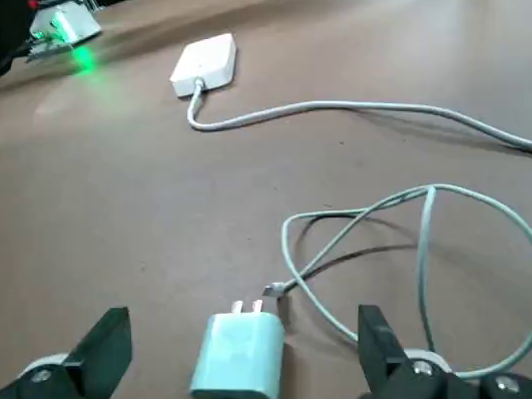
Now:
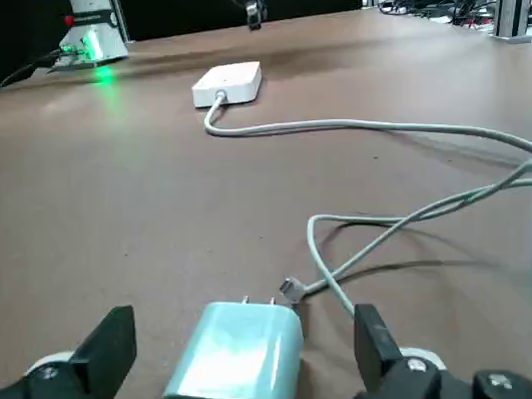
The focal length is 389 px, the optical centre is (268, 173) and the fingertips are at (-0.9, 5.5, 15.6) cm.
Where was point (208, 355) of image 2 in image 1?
[217, 357]
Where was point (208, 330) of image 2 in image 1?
[214, 337]
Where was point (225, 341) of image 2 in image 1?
[227, 346]
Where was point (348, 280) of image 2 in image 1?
[316, 272]
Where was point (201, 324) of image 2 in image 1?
[208, 333]
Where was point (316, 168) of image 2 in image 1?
[290, 161]
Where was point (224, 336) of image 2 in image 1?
[226, 342]
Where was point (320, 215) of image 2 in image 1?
[293, 216]
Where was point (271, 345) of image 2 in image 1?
[261, 346]
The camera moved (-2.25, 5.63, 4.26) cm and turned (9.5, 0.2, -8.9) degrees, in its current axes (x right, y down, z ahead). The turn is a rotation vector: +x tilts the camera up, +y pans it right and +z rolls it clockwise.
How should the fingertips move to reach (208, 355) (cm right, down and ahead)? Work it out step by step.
Same point in image 1: (217, 357)
Lens distortion: small
With the camera's turn undone = (217, 357) rotated by (-9.5, -0.2, 8.9) degrees = (175, 432)
Shift in y = 432 - 355 = 77 px
Pixels from centre = 432 - 173 = 259 px
Depth = (focal length * move down - pixels from centre * move ahead) / shift = (389 * 5.63 - 259 * 4.26) / 77 = (2190.07 - 1103.34) / 77 = 1086.73 / 77 = 14.1 cm
Right of the camera = (x - centre x) * depth / focal length = (208 - 268) * 14.1 / 389 = -2.2 cm
Down from the camera = (y - centre y) * depth / focal length = (355 - 173) * 14.1 / 389 = 6.6 cm
Offset = (right, down, depth) - fingertips = (-2.2, 6.6, 14.1) - (-0.9, 5.5, 15.6) = (-1.3, 1.1, -1.5) cm
Between the fingers? maybe
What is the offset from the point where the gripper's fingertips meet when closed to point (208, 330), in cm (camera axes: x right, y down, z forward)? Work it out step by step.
Same point in image 1: (214, 337)
Lens distortion: small
With the camera's turn undone = (214, 337) rotated by (-9.5, -0.2, 8.9) degrees = (176, 407)
Shift in y = 407 - 330 = 77 px
Pixels from centre = 407 - 173 = 234 px
Depth = (focal length * move down - pixels from centre * move ahead) / shift = (389 * 5.63 - 234 * 4.26) / 77 = (2190.07 - 996.84) / 77 = 1193.23 / 77 = 15.5 cm
Right of the camera = (x - centre x) * depth / focal length = (208 - 268) * 15.5 / 389 = -2.4 cm
Down from the camera = (y - centre y) * depth / focal length = (330 - 173) * 15.5 / 389 = 6.3 cm
Offset = (right, down, depth) - fingertips = (-2.4, 6.3, 15.5) - (-0.9, 5.5, 15.6) = (-1.5, 0.8, -0.1) cm
Between the fingers? yes
